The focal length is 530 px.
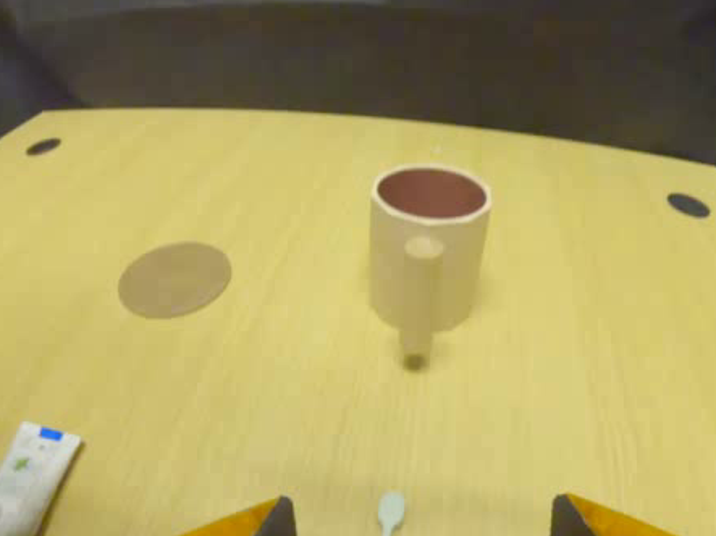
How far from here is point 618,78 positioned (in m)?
0.54

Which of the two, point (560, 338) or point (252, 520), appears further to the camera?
point (560, 338)

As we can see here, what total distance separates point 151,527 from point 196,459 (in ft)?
0.18

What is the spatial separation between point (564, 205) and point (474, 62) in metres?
0.23

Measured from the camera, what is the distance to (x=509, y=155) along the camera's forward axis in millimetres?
595

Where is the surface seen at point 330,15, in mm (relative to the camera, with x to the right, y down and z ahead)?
(-41, -347, 578)

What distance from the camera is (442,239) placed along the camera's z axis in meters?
0.31

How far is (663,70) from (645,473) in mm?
523

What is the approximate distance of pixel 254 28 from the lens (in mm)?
610

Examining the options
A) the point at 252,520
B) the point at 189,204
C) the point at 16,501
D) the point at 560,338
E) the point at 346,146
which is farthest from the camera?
the point at 346,146

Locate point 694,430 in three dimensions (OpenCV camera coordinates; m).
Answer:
(0.211, 0.113, 0.274)

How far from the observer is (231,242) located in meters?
0.46

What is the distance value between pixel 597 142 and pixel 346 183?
0.33m

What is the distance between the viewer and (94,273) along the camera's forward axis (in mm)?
423

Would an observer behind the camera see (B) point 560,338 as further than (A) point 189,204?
No

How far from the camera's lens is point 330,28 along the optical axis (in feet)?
1.94

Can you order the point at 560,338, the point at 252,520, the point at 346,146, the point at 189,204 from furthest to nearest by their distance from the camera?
1. the point at 346,146
2. the point at 189,204
3. the point at 560,338
4. the point at 252,520

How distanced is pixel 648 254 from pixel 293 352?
0.33m

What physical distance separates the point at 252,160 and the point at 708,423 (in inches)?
20.71

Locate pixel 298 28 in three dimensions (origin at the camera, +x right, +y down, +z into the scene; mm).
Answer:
(-81, -338, 598)

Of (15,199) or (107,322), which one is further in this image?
(15,199)

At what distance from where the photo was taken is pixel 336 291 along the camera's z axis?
39.8 cm

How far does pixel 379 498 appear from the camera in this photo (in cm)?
25.3
